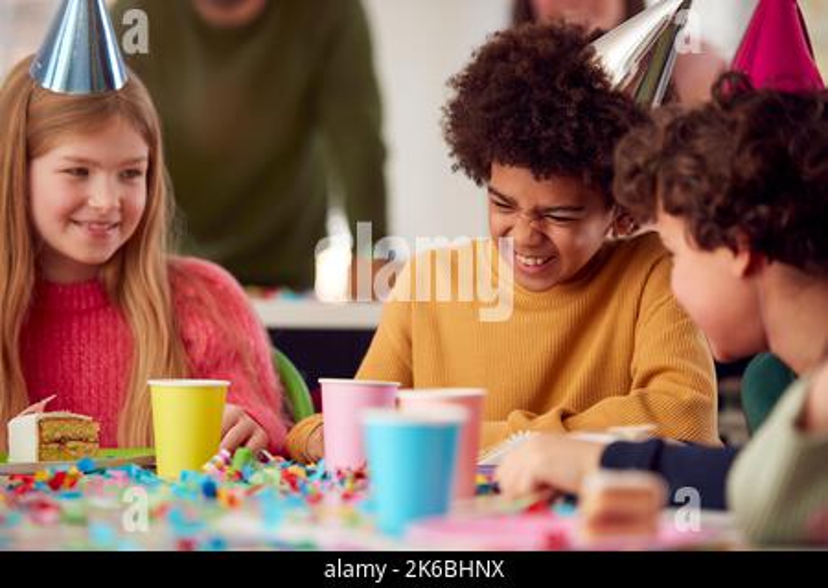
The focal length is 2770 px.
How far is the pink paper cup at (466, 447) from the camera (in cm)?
247.2
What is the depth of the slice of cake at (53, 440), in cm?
299.3
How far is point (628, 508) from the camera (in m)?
2.20
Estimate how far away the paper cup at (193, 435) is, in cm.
283.5
